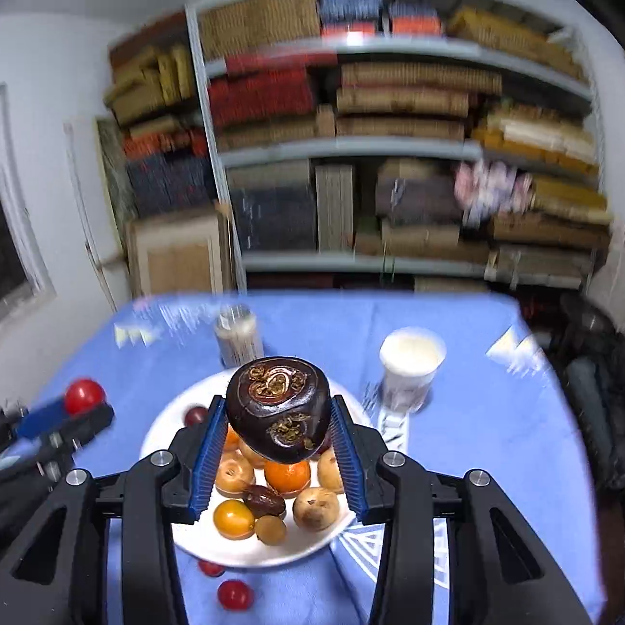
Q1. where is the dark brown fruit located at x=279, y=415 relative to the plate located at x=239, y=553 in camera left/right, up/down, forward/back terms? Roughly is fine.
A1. 4 cm to the right / 17 cm up / 10 cm back.

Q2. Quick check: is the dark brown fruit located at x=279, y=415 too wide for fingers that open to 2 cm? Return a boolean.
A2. True

